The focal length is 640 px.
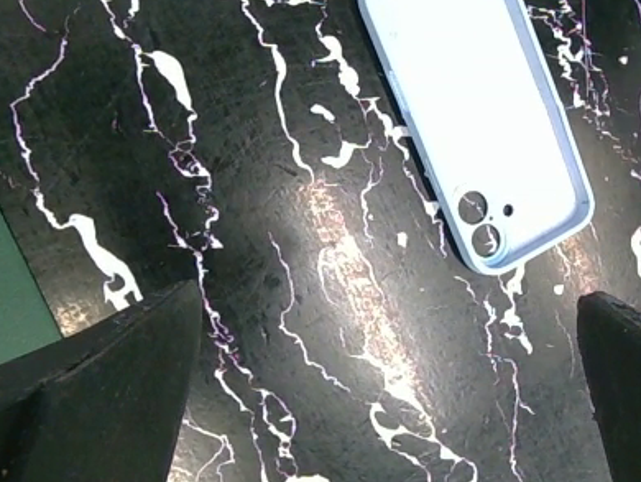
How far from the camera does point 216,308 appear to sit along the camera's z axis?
28.1cm

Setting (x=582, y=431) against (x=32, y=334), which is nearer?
(x=32, y=334)

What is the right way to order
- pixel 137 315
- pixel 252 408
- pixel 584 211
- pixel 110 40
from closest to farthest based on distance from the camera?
pixel 137 315 → pixel 110 40 → pixel 252 408 → pixel 584 211

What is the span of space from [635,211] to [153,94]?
0.247 meters

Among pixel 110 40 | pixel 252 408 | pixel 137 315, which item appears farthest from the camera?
pixel 252 408

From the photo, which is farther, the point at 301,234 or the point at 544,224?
the point at 544,224

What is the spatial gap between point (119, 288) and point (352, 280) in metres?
0.098

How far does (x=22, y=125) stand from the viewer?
0.259 metres

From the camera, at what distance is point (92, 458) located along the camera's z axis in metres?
0.101

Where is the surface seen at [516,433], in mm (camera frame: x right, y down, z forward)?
(100, 98, 319)

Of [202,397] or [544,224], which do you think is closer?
[202,397]

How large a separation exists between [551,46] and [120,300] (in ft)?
0.766

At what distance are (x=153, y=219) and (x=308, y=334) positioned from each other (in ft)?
0.271

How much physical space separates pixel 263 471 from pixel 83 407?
8.18 inches

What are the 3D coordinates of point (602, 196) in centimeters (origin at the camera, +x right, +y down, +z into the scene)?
(14.8, -2.3, 32.1)

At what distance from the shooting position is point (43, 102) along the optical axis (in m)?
0.260

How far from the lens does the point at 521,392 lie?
0.318 meters

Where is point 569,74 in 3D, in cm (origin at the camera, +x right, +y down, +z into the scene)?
(12.7, -8.5, 31.2)

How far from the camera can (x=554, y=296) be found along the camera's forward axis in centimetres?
31.9

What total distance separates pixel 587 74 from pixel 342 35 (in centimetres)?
13.1

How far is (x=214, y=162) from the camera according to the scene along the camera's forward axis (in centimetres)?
27.6

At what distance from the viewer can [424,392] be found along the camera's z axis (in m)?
0.305

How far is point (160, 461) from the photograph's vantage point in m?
0.129
